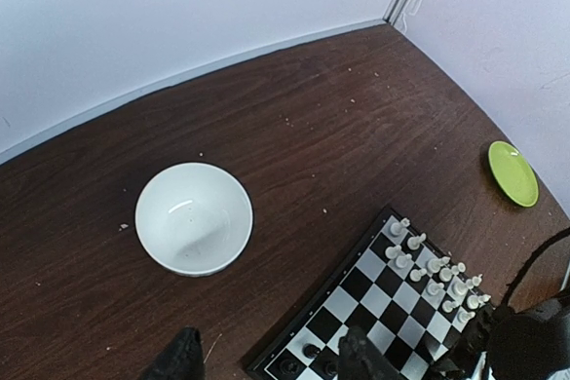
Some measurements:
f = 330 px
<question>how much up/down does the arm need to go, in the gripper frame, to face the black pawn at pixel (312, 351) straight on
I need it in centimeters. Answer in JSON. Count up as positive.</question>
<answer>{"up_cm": -21.1}</answer>
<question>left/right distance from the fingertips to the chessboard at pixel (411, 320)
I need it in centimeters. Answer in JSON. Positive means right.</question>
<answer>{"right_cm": 17.2}</answer>
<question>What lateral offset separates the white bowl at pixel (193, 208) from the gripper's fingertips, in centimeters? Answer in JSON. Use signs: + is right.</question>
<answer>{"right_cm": -8.7}</answer>
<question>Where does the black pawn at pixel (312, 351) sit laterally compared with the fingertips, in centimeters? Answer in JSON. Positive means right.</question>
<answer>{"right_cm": 4.4}</answer>
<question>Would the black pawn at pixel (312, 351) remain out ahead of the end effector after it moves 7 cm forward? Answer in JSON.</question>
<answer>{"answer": true}</answer>
